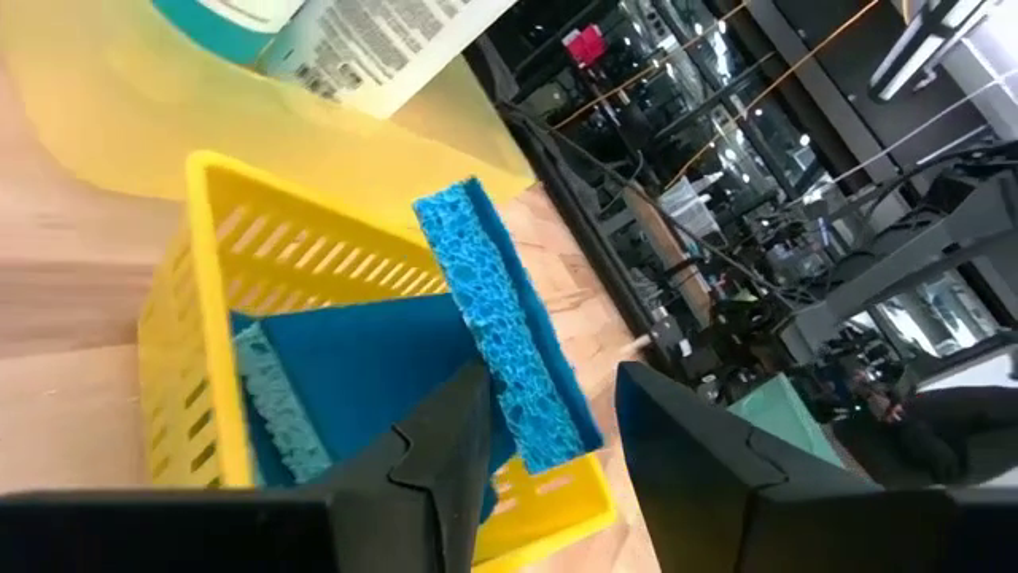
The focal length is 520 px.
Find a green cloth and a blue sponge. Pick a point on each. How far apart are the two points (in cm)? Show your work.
Green cloth: at (772, 408), depth ≈ 41.6 cm
Blue sponge: at (549, 419), depth ≈ 9.8 cm
Offset in the image plane ≈ 21.6 cm
Depth offset = 41.6 − 9.8 = 31.8 cm
Straight-line distance = √(offset in the image plane² + depth offset²) = √(21.6² + 31.8²) = 38.4 cm
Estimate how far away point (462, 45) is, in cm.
26.3
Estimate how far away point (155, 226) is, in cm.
17.2
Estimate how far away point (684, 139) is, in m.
4.324
